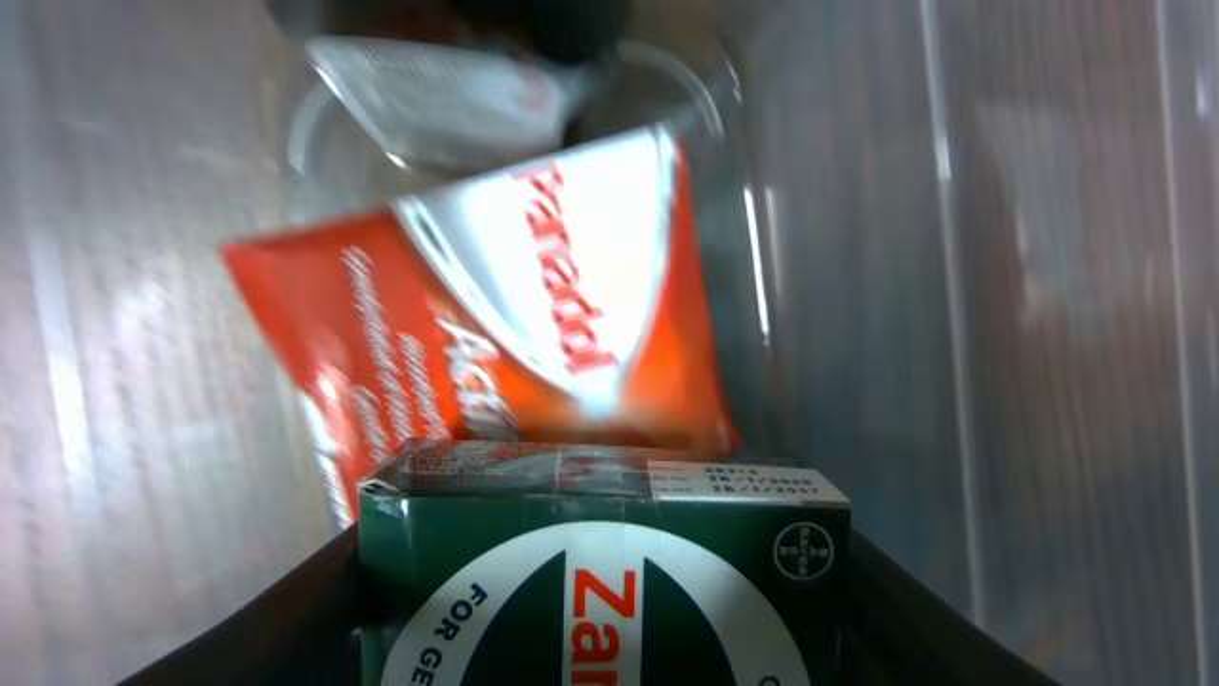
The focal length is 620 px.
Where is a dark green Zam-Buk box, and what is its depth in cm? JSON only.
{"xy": [585, 563], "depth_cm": 7.4}
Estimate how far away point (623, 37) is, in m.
0.15
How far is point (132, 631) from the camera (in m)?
0.14
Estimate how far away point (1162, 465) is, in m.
0.18
